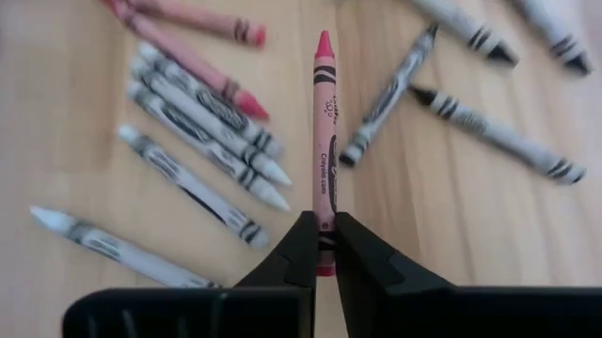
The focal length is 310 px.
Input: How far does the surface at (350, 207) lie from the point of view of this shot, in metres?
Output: 0.14m
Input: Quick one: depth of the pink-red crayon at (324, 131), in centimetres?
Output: 11cm
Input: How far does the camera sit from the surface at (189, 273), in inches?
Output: 5in
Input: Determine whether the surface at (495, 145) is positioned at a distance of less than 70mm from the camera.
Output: no
